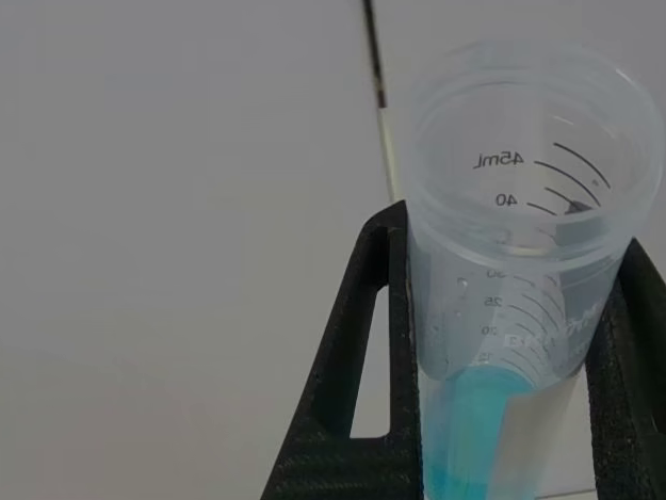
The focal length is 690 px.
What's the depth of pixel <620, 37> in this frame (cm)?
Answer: From the lens, pixel <620, 37> is about 27.0cm away.
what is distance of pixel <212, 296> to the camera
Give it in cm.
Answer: The depth of pixel <212, 296> is 36.4cm.
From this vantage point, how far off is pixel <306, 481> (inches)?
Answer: Pixel <306, 481> has a depth from the camera of 3.0in.
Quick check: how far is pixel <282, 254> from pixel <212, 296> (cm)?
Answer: The Euclidean distance from pixel <282, 254> to pixel <212, 296> measures 4.6cm.
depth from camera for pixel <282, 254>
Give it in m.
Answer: Pixel <282, 254> lies at roughly 0.346m from the camera.
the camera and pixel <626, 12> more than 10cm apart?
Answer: yes
